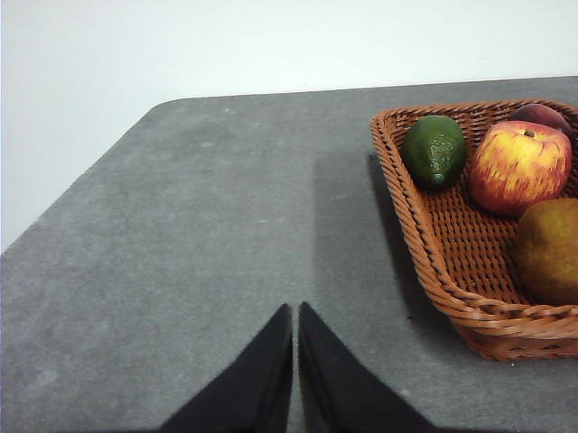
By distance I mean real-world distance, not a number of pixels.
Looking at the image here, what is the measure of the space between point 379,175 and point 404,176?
12.8cm

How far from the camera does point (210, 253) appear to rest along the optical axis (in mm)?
340

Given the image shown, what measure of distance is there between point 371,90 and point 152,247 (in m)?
0.484

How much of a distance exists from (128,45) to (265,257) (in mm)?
526

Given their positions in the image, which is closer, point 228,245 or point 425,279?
point 425,279

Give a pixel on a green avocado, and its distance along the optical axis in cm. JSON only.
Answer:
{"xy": [433, 149], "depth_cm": 35.1}

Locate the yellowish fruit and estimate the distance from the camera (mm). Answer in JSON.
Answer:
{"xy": [545, 251], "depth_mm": 238}

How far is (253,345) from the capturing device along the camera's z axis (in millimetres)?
96

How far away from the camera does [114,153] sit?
53.7cm

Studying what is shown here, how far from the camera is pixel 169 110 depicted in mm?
686

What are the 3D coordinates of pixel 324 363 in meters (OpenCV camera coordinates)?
(0.006, 0.031, 0.086)

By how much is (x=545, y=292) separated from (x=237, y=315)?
0.625ft

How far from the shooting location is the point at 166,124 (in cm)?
62.4

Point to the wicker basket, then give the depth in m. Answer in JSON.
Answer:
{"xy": [433, 271], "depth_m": 0.218}

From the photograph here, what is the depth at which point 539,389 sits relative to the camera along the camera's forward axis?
0.725ft

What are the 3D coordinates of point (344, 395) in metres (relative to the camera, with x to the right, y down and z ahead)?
(0.009, 0.033, 0.075)

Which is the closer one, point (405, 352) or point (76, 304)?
point (405, 352)

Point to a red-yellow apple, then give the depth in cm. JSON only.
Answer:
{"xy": [520, 165], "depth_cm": 29.9}

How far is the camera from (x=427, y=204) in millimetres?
360

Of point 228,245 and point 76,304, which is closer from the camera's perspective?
point 76,304

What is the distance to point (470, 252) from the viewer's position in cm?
30.3
